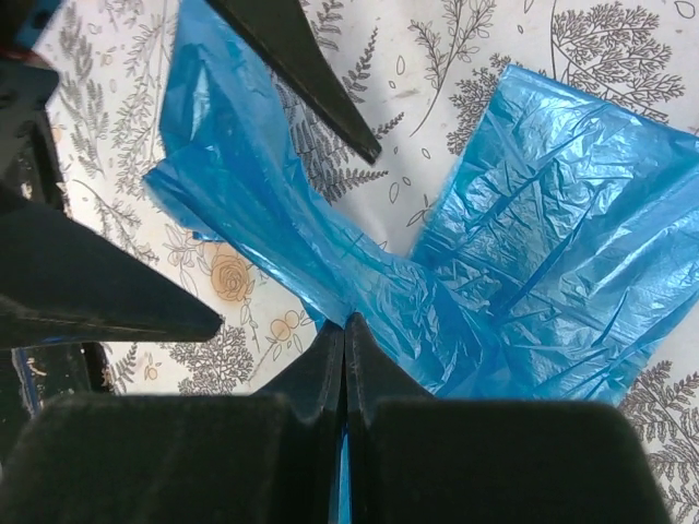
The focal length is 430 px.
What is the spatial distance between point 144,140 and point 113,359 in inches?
5.79

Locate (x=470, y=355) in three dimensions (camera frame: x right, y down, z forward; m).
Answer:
(0.049, 0.036, 0.174)

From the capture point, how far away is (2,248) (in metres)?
0.101

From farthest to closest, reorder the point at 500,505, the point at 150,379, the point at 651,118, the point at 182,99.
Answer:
the point at 150,379 → the point at 651,118 → the point at 182,99 → the point at 500,505

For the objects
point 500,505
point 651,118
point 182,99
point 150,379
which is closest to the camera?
point 500,505

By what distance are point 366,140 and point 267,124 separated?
5.8 cm

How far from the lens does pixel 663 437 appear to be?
179 mm

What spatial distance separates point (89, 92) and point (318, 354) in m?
0.270

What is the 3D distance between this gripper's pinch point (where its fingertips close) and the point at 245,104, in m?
0.084

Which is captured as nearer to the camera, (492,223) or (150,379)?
(492,223)

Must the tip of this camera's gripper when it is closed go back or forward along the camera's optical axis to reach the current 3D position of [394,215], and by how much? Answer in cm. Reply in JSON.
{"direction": "forward", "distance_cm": 6.2}

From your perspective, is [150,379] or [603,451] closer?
[603,451]

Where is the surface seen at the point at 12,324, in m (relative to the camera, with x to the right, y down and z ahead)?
(-0.075, 0.013, 0.095)

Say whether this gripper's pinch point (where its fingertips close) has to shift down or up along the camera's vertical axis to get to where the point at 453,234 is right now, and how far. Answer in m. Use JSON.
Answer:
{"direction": "up", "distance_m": 0.034}

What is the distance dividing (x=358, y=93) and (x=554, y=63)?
0.289 feet

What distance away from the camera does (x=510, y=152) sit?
0.186 meters

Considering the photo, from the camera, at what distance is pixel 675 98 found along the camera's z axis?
16.7cm

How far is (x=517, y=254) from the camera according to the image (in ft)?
0.624

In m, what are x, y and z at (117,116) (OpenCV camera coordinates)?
(-0.146, -0.095, 0.267)

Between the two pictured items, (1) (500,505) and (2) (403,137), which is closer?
(1) (500,505)

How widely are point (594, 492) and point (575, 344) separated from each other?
17.7 centimetres

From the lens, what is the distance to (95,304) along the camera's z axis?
109 mm

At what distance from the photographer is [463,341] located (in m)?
0.173

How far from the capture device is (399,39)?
20.2 centimetres

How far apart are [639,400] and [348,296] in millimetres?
139

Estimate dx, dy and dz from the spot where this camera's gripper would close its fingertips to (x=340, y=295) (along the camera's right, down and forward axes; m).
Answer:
(-0.002, -0.010, -0.011)

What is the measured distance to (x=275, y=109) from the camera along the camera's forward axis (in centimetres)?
16.7
